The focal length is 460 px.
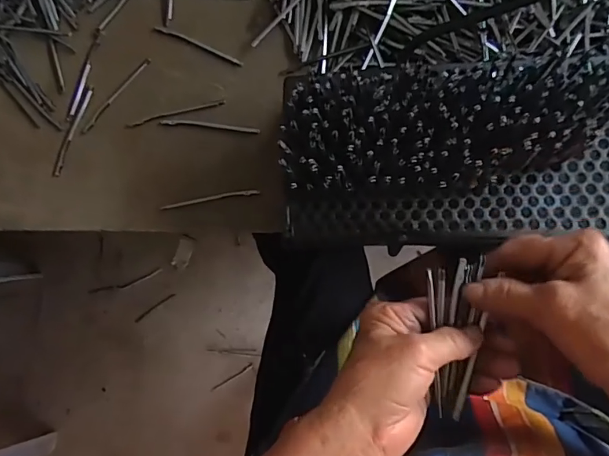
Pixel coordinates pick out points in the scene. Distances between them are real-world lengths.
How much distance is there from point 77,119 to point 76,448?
0.79 meters

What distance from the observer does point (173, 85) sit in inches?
19.26

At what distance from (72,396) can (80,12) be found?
2.679ft

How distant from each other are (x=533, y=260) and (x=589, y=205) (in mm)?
95

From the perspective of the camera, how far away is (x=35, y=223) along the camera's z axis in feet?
1.60

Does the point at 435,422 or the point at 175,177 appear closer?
the point at 435,422

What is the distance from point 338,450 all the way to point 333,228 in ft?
0.77

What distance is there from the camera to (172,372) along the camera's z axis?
3.228 ft

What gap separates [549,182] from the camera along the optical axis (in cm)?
35.2

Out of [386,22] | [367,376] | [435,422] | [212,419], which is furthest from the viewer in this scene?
[212,419]

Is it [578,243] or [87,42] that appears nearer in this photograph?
[578,243]

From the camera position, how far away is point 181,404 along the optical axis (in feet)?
3.19

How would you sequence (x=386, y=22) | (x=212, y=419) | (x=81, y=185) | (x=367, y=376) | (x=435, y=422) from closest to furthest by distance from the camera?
(x=367, y=376)
(x=435, y=422)
(x=386, y=22)
(x=81, y=185)
(x=212, y=419)

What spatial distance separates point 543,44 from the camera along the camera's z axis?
1.395 ft

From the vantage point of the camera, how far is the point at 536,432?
12.31 inches

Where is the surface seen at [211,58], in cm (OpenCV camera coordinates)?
(-9.9, -18.2, 48.7)

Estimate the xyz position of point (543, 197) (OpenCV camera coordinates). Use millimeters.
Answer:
(184, -23, 352)

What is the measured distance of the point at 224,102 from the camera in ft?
1.57

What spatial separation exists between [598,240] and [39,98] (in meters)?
0.55

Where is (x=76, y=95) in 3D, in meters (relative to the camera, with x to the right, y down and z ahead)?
(-0.250, -0.145, 0.500)

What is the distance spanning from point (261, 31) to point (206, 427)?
2.654 feet

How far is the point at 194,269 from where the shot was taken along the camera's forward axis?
3.213 ft

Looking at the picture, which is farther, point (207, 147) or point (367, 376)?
point (207, 147)
